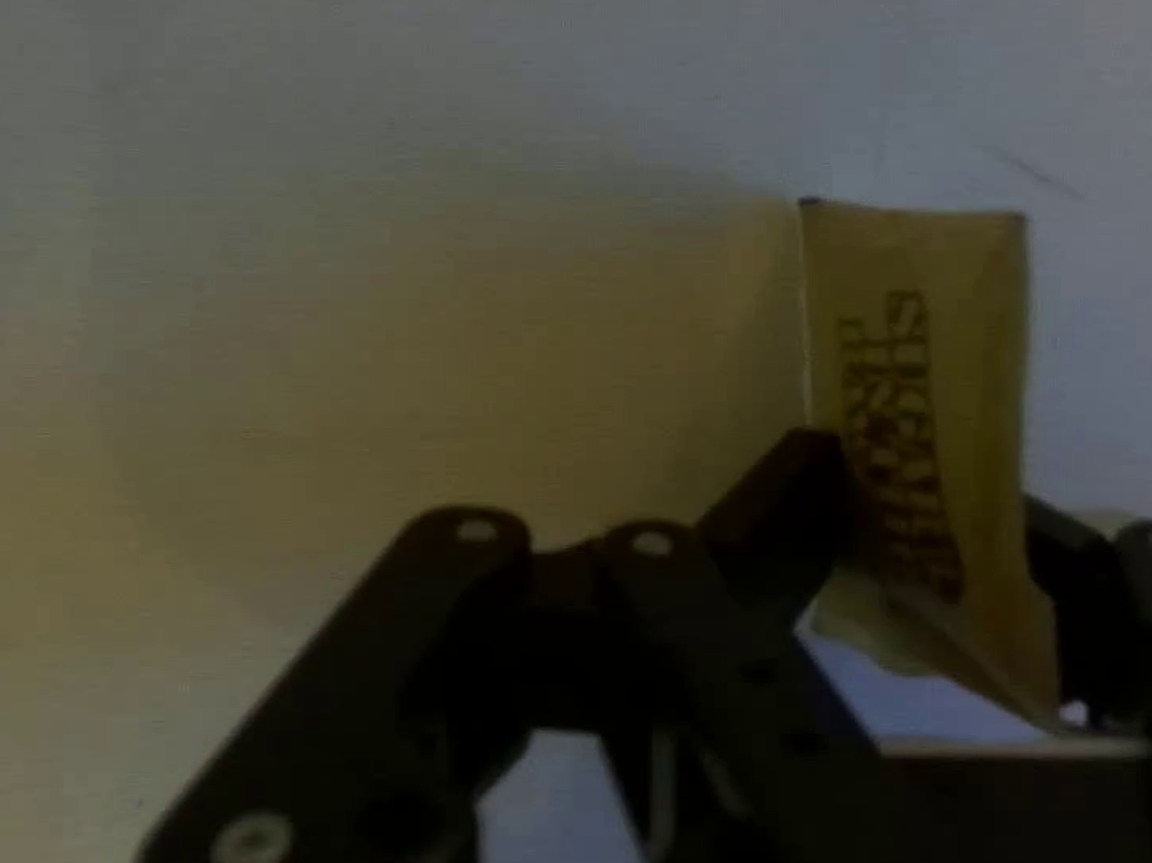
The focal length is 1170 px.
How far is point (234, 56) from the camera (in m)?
0.16
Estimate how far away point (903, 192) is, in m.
0.16
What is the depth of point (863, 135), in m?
0.16
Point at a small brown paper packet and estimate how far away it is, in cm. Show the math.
Position in the image: (919, 374)
Edges: (909, 212), (943, 676)
Size in pixels = √((943 - 909)² + (676 - 212)²) = 465 px
Real size ≈ 5.6 cm
Depth = focal length × real size / size in pixels = 1170 × 5.6 / 465 = 14.1 cm
